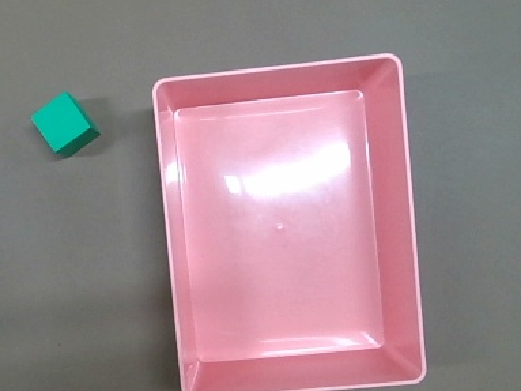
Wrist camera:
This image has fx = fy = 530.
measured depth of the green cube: 569 millimeters
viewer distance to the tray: 519 millimeters
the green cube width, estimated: 53 millimeters
